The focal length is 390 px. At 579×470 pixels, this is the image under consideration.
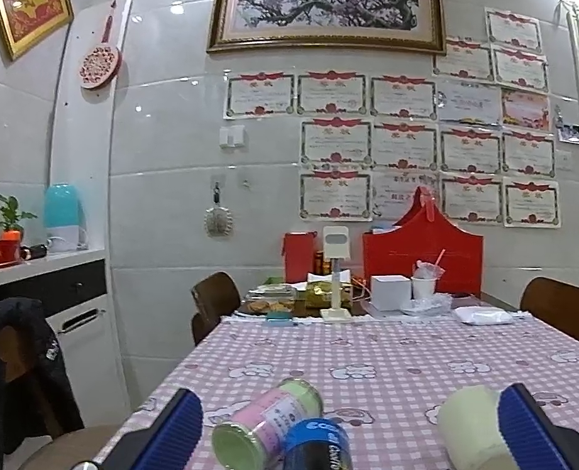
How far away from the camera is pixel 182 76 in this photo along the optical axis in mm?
1521

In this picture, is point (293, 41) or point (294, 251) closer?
point (294, 251)

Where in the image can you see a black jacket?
[9, 372]

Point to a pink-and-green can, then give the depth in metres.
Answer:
[267,429], 0.346 metres

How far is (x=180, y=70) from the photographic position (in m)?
1.52

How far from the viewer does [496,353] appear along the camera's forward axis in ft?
2.15

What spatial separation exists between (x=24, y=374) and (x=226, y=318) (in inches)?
24.25

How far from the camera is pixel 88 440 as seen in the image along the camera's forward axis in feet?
2.98

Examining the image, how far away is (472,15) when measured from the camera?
1385 mm

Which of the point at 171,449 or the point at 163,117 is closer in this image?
the point at 171,449

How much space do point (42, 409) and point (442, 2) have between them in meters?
2.10

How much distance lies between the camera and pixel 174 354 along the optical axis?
1561 millimetres

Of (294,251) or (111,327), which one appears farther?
(111,327)

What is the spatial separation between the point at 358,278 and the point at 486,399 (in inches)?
40.70

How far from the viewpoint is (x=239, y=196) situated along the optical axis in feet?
4.96

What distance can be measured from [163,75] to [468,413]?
1.66 meters

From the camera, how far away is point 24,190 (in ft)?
4.57

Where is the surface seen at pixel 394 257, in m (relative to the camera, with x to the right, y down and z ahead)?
(0.349, 0.072, 1.261)

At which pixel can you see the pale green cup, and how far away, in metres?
(474,448), 0.279 metres

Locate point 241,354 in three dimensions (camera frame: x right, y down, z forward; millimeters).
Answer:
(-96, 227, 724)
